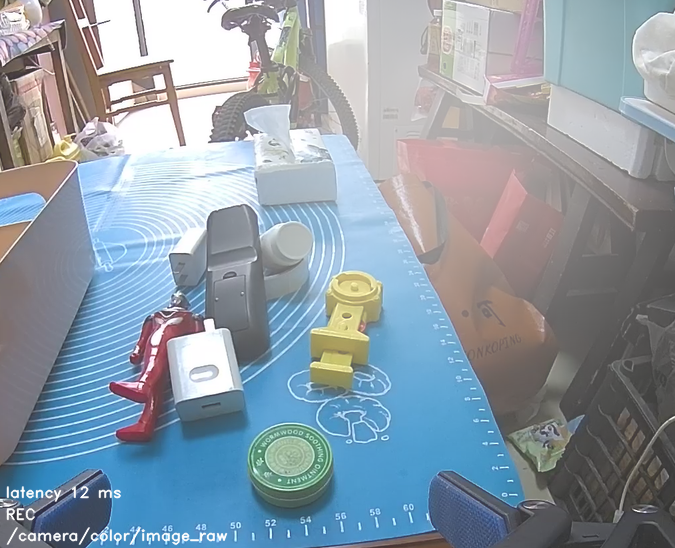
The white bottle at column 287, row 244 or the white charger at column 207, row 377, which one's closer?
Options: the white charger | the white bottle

the white charger

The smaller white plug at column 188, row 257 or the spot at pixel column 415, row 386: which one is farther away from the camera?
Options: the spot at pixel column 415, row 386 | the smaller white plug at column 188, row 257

the smaller white plug at column 188, row 257

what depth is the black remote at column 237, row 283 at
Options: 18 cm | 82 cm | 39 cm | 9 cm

39 cm

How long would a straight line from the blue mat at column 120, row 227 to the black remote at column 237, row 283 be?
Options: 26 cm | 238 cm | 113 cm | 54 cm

26 cm

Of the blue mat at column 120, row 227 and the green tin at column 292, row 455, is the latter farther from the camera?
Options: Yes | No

No

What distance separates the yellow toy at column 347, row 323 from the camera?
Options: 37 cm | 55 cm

37 cm

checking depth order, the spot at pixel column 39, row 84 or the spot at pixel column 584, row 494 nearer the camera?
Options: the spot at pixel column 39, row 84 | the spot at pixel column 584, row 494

the spot at pixel column 584, row 494

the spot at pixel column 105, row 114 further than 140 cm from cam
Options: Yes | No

Yes

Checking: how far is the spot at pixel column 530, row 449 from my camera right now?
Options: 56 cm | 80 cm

80 cm

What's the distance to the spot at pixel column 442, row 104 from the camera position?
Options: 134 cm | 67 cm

134 cm

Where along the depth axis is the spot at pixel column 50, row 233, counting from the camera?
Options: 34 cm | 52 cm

34 cm

